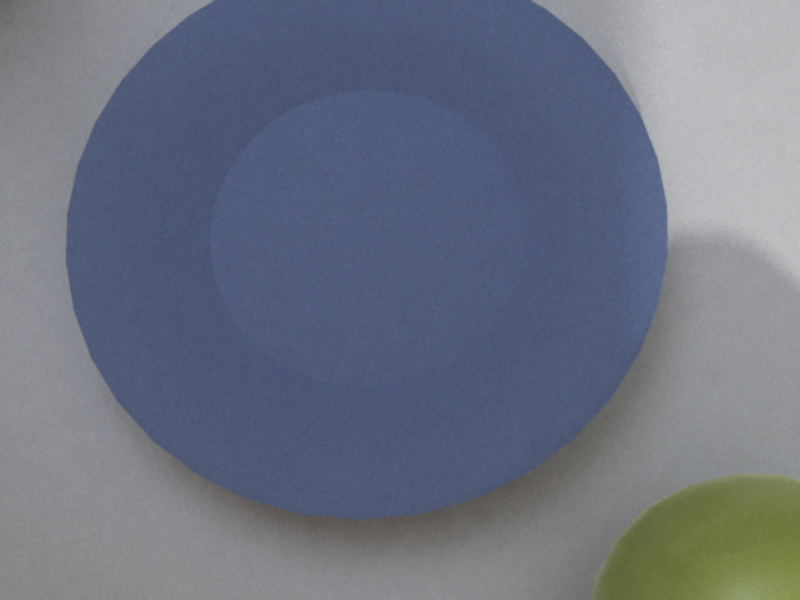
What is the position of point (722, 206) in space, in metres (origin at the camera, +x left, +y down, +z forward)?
(-0.094, -0.027, 0.248)

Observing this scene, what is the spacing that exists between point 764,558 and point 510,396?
0.253 feet

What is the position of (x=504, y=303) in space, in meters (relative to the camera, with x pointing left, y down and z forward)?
(-0.029, 0.001, 0.236)

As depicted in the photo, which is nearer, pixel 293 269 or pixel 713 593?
pixel 713 593

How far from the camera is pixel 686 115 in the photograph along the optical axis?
0.841ft

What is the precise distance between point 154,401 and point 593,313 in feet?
0.381

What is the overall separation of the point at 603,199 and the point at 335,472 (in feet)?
0.339

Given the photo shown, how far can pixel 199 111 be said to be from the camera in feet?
0.815

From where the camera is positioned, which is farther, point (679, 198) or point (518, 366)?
point (679, 198)

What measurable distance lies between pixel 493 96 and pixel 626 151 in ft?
0.140

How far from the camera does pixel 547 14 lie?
246 millimetres

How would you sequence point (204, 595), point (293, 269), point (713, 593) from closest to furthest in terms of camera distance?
point (713, 593), point (204, 595), point (293, 269)

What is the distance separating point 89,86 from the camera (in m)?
0.265

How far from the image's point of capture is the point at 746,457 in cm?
22.7

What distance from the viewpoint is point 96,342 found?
221mm

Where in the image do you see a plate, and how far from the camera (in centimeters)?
(366, 247), 24.2 centimeters

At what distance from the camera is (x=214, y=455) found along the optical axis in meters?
0.213

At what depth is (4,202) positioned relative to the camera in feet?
0.833
